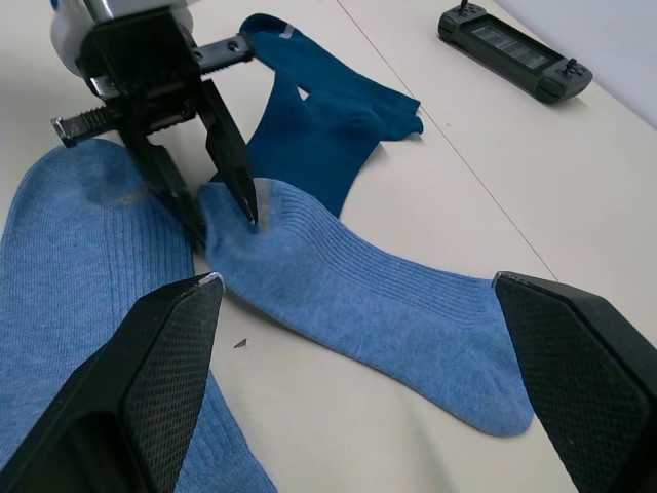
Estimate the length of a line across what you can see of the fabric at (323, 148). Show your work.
Physical size ≈ 8.1 cm
Edges: (262, 118), (360, 166)
Size in the image = √((360 - 262)² + (166 - 118)²) = 109 px
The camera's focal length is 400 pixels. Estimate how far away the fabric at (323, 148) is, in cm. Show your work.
Distance = focal length · physical size / size in the image = 400 · 8.1 / 109 = 29.7 cm
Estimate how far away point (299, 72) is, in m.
0.384
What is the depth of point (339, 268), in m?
0.232
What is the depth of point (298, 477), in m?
0.161
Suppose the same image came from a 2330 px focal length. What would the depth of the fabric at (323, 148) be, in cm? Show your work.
Distance = focal length · physical size / size in the image = 2330 · 8.1 / 109 = 173.1 cm
